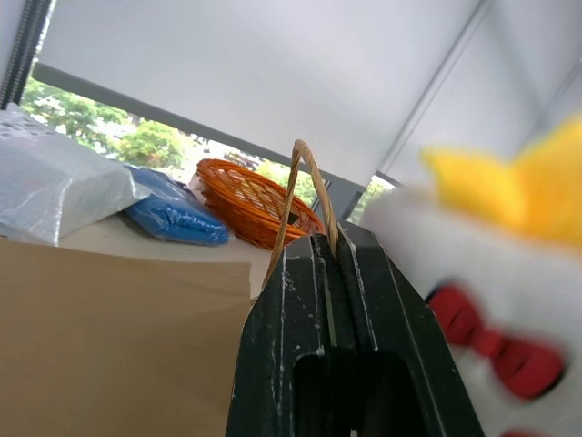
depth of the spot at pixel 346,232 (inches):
3.2
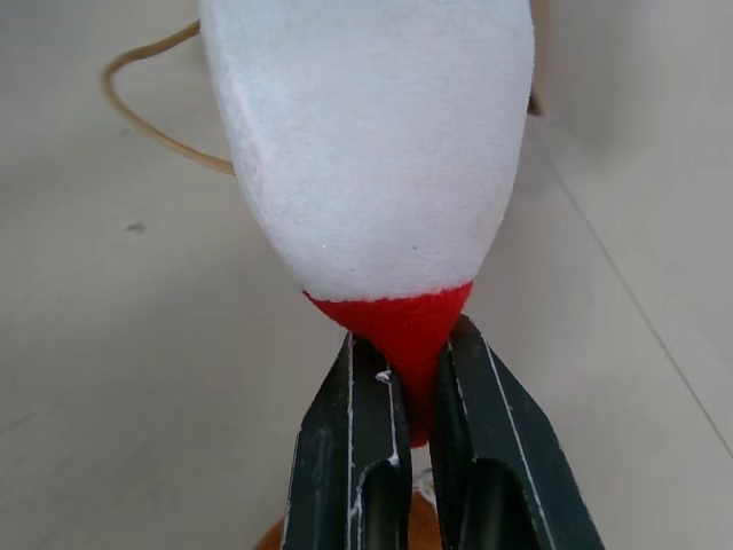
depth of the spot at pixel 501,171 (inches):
2.6
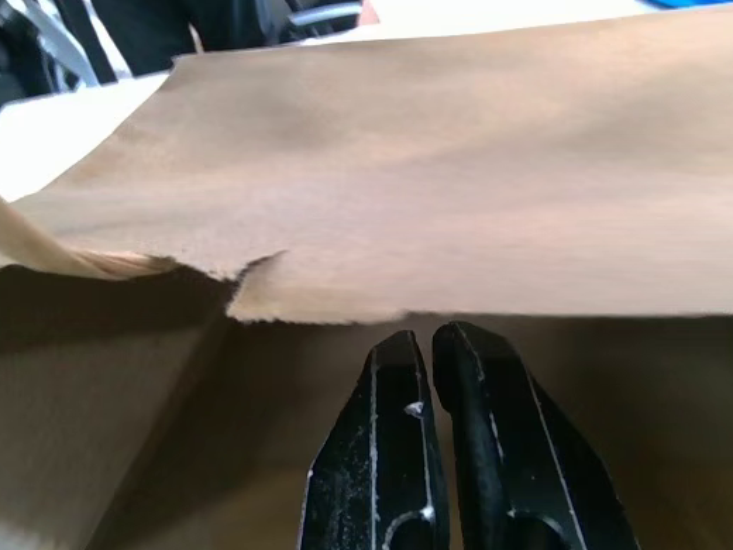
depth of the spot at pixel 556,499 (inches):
2.4
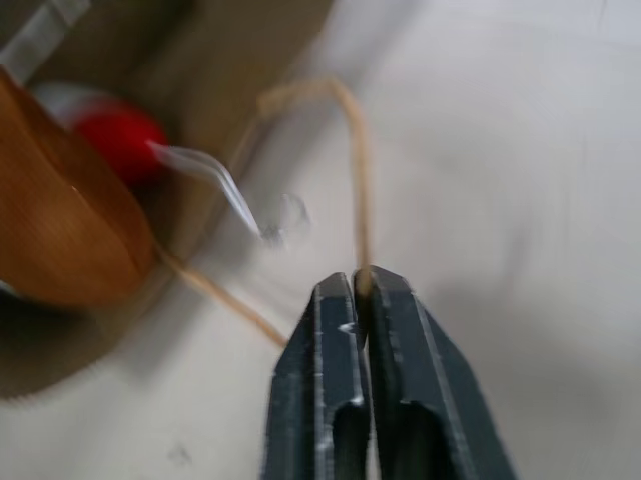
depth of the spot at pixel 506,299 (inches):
5.0
